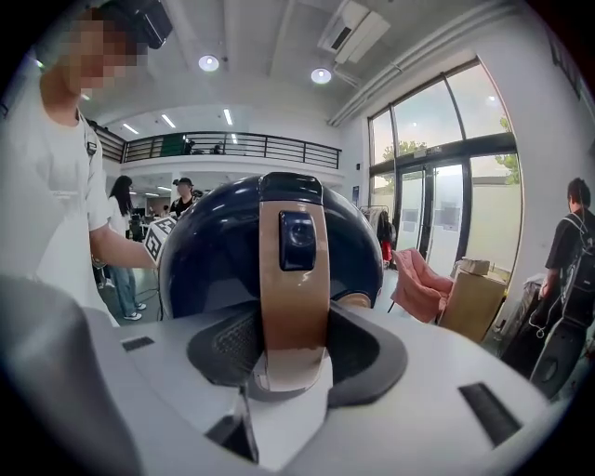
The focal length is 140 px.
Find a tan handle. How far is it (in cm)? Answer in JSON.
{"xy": [293, 280], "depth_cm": 7.7}
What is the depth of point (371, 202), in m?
3.94
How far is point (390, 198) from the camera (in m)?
3.25
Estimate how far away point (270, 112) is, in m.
3.98
